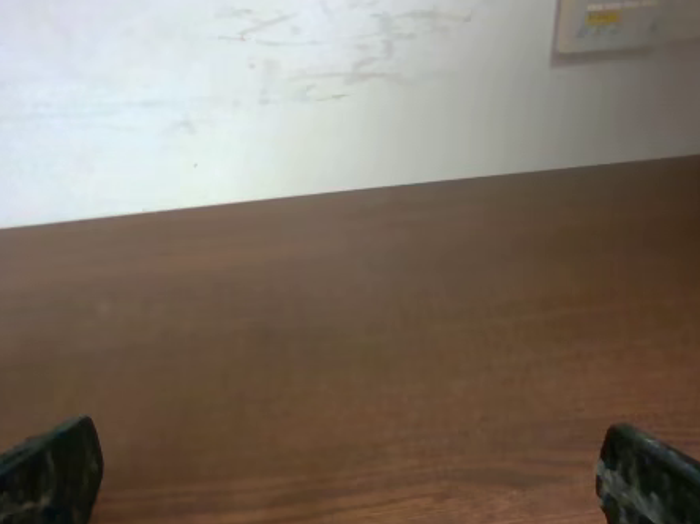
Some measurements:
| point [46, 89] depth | 52.8 cm |
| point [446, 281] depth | 43.8 cm |
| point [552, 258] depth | 46.0 cm |
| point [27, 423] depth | 33.0 cm |
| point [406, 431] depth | 30.3 cm |
